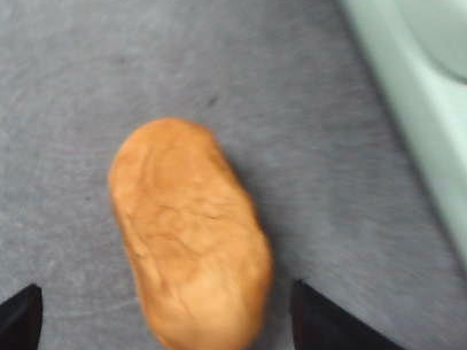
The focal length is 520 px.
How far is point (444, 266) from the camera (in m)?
0.21
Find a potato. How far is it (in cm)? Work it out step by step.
Pixel: (197, 251)
Edges: (128, 258), (256, 221)
Apparent size = √((256 - 128)² + (258 - 221)²) = 133 px
Actual size ≈ 4.6 cm
Distance = focal length × actual size / apparent size = 520 × 4.6 / 133 = 18.0 cm
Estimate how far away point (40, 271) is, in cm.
21.9
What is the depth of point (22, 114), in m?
0.24
